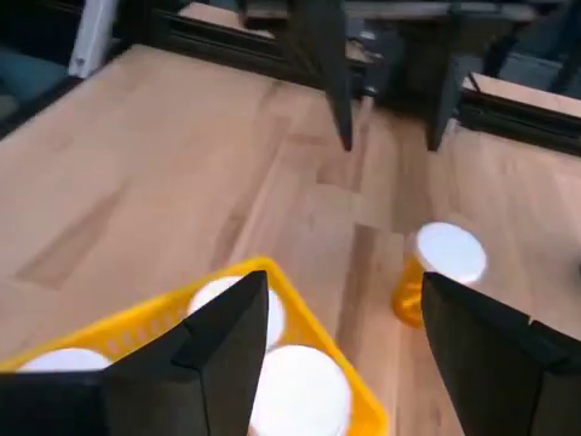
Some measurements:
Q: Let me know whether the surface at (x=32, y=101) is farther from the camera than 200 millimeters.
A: Yes.
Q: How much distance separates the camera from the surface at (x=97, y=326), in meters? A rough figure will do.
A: 0.19 meters.
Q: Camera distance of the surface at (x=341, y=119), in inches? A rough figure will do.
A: 9 inches.
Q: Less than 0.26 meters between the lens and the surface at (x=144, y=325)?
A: Yes.
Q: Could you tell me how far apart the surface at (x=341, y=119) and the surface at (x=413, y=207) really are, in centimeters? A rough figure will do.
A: 17 centimeters.
